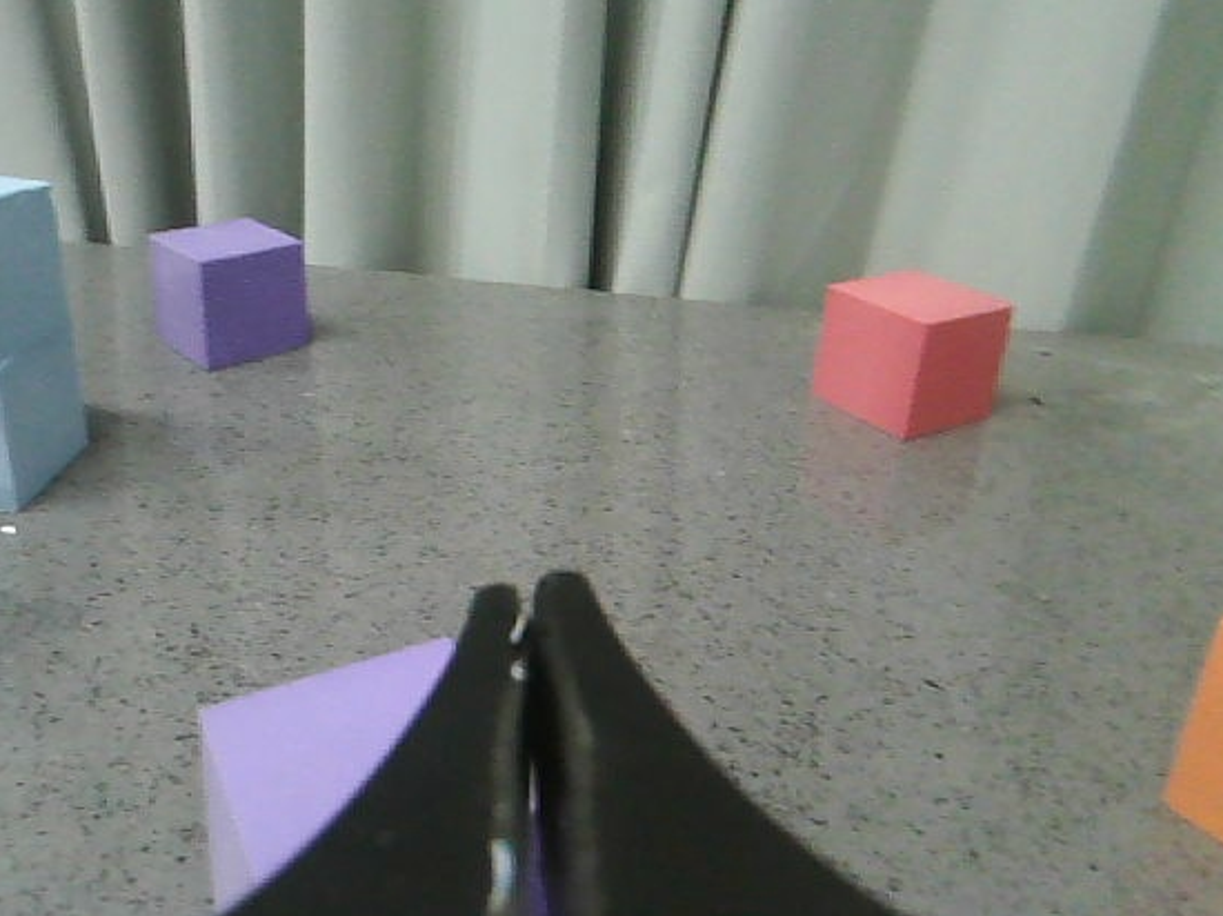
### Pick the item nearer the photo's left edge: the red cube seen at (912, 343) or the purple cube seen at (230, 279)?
the purple cube

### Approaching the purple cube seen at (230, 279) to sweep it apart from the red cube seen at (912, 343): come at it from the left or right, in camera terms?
right

